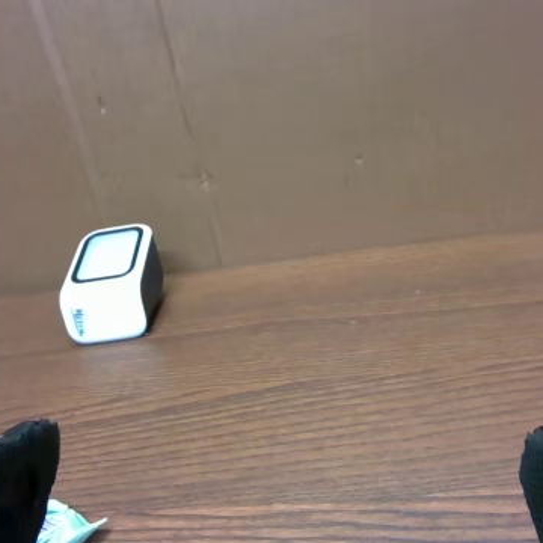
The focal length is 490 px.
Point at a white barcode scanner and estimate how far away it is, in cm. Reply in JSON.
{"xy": [110, 291], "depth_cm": 50.5}
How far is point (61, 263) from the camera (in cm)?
68.2
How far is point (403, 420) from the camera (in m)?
0.350
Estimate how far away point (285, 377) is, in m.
0.420
